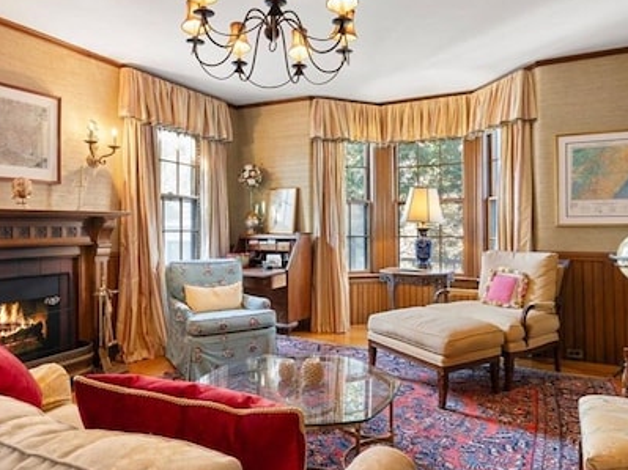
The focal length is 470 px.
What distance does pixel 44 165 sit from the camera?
3470 mm

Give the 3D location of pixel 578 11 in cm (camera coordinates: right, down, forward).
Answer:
(179, -152, 318)

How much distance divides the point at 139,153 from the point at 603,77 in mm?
4025

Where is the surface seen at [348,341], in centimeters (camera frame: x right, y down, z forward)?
(34, 107, 478)

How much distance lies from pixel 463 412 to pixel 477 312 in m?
0.93

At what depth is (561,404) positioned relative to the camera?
125 inches

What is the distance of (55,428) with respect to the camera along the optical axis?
836 millimetres

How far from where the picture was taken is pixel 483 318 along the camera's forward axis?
11.7 ft

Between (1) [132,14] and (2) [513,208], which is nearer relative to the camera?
(1) [132,14]

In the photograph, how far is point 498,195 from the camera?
4656 millimetres

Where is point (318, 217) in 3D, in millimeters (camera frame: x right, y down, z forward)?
(45, -197, 5180)

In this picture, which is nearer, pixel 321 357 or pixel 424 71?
pixel 321 357

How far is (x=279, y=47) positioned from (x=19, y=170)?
2.16 metres

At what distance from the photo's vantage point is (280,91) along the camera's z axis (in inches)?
198

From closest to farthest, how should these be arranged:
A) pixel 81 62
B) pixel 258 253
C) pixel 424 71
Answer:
1. pixel 81 62
2. pixel 424 71
3. pixel 258 253

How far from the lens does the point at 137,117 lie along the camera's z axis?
162 inches

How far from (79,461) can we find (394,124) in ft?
16.8

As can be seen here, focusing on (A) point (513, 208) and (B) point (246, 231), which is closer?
(A) point (513, 208)

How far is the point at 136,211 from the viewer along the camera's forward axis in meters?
4.11

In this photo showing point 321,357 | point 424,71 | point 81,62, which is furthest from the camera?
point 424,71

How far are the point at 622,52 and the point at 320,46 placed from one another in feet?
8.10

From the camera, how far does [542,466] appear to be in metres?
2.42

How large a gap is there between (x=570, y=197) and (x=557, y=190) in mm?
112
